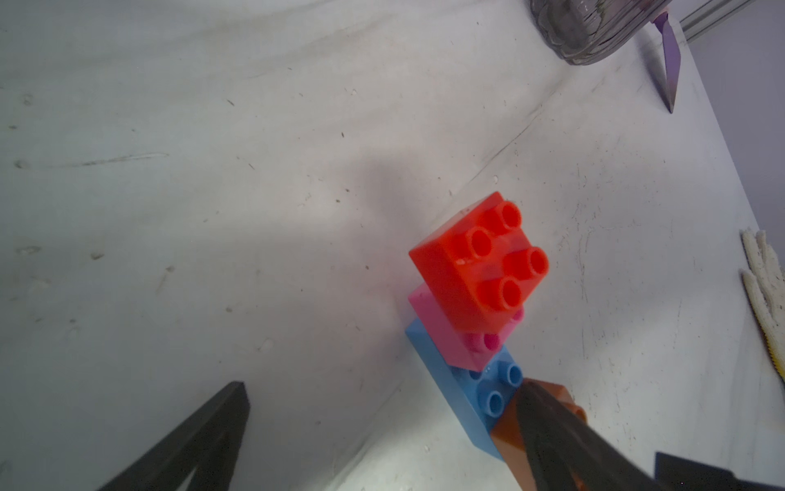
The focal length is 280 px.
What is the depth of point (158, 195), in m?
0.10
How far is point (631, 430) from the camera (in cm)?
18.4
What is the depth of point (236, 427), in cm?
8.8
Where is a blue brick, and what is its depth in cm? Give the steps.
Position in the image: (478, 394)
Opposite edges: (445, 397), (511, 357)
Size in the image = sqrt((511 - 445)**2 + (397 - 357)**2) = 77 px
Physical size ~ 3.5 cm
Depth = focal length * physical size / size in the image = 280 * 3.5 / 77 = 12.7 cm
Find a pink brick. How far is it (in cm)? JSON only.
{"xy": [467, 350], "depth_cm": 9.7}
